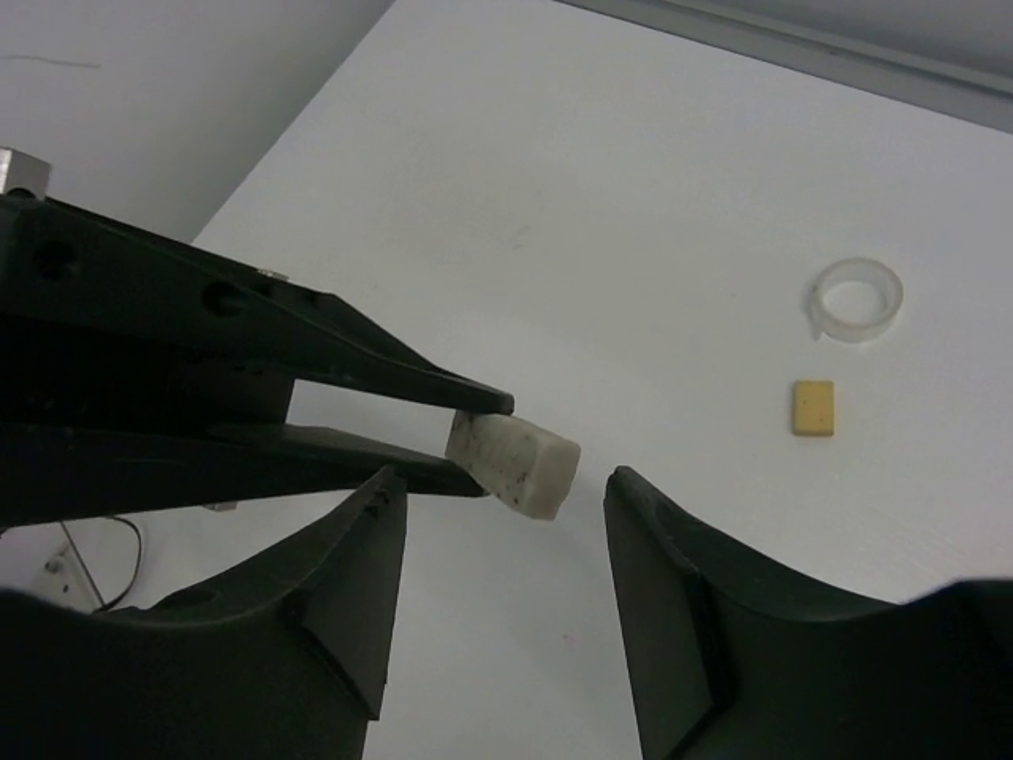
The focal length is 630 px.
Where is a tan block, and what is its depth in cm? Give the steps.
Location: (815, 406)
Edges: (814, 380), (814, 436)
Size in pixels = 436 − 380 = 56 px
Actual size ≈ 3.4 cm
Depth = focal length × actual size / size in pixels = 630 × 3.4 / 56 = 38.2 cm
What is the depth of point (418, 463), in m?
0.167
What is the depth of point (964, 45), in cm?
44.3
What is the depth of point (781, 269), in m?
0.420
